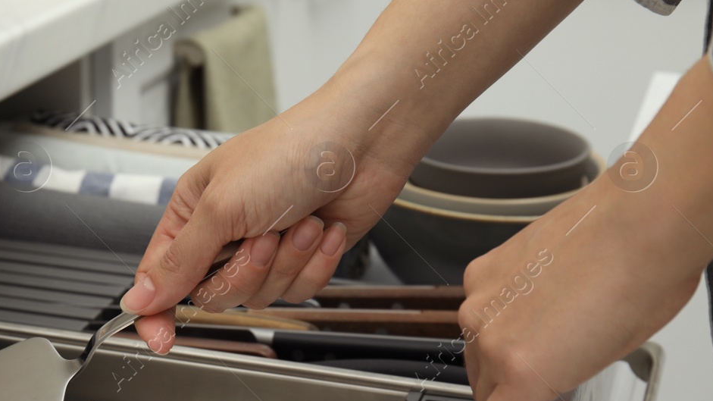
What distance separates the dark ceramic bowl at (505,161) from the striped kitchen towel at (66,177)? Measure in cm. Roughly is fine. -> 32
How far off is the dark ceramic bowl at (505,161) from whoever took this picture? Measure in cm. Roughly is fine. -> 120
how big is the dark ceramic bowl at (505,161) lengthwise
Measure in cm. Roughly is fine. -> 12
